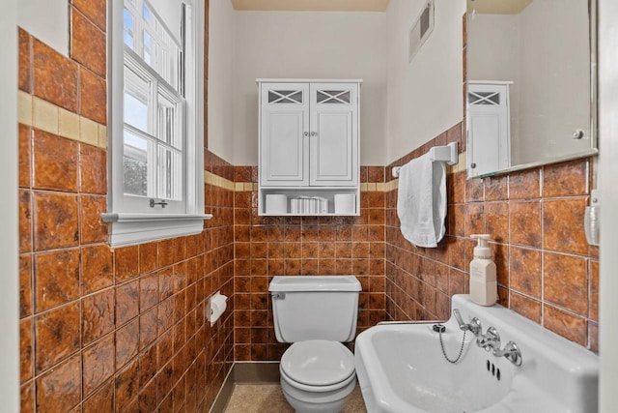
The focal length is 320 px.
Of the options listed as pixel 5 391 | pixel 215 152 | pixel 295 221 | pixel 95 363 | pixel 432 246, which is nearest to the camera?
pixel 5 391

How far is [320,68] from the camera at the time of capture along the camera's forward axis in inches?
86.7

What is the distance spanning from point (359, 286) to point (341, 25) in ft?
5.73

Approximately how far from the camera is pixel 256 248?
7.02 feet

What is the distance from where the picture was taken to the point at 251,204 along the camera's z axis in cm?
215

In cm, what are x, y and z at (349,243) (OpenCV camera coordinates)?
(27, 25, 216)

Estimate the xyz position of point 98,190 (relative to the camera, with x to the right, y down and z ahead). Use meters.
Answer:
(-0.54, -0.04, 0.82)

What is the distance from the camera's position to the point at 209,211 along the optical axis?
64.4 inches

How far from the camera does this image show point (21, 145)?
59cm

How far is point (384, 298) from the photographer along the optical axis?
2170 mm

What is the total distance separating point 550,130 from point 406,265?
1.13m

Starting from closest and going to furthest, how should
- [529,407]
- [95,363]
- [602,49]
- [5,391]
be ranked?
[602,49] → [5,391] → [529,407] → [95,363]

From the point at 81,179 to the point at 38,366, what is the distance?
40cm

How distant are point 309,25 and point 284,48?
0.78ft

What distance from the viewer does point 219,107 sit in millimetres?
1867

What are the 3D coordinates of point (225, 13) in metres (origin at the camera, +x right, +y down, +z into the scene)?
(-0.52, -1.20, 1.98)

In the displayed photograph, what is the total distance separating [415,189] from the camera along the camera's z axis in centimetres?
139

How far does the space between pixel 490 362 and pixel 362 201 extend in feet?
4.69

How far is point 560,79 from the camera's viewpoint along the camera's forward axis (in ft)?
2.31

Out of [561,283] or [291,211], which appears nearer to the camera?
[561,283]

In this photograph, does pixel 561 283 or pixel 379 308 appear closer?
pixel 561 283

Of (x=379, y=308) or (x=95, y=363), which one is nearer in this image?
(x=95, y=363)

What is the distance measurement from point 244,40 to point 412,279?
1872 millimetres
